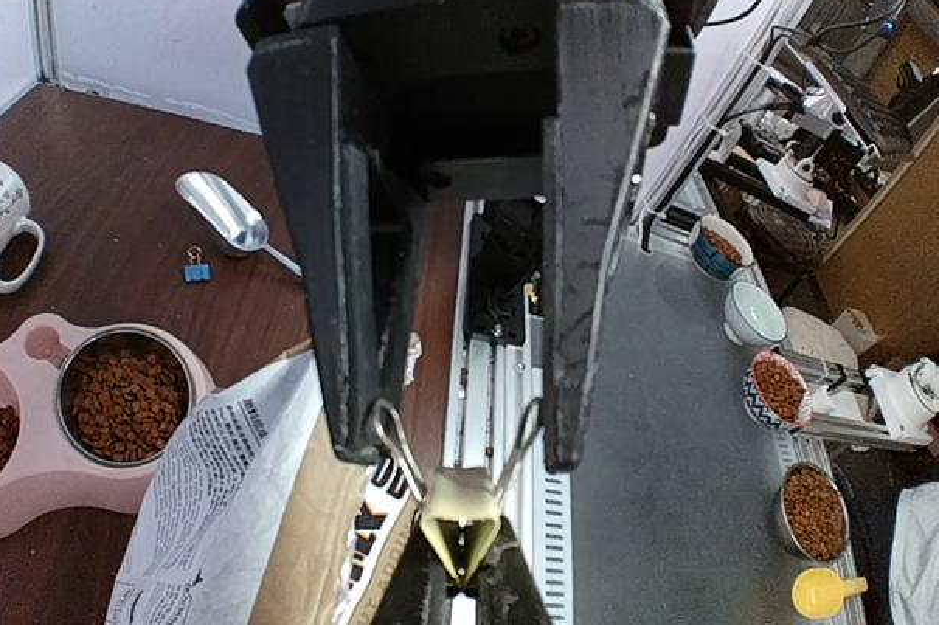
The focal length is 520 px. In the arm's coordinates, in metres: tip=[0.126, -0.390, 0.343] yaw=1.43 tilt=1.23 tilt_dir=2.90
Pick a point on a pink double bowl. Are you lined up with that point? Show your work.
Pink double bowl: pixel (50, 472)
Spot straight below the gripper: (462, 541)
Gap right in the picture ≈ -0.226 m
Gap up in the picture ≈ 0.066 m
Picture right, in the arm's axes = (cos(yaw), sin(yaw)) = (cos(1.43), sin(1.43)) = (0.140, 0.990)
Picture up, in the arm's axes = (-sin(yaw), cos(yaw)) = (-0.990, 0.140)
Move = gap right * picture right + gap up * picture up = -0.226 * (0.140, 0.990) + 0.066 * (-0.990, 0.140) = (-0.097, -0.214) m
Target = tip + move = (0.126, -0.390) + (-0.097, -0.214) = (0.029, -0.604) m
Length of the move = sqrt((-0.097)^2 + (-0.214)^2) = 0.235 m
Lined up (within 0.02 m)? 0.235 >= 0.02, so no
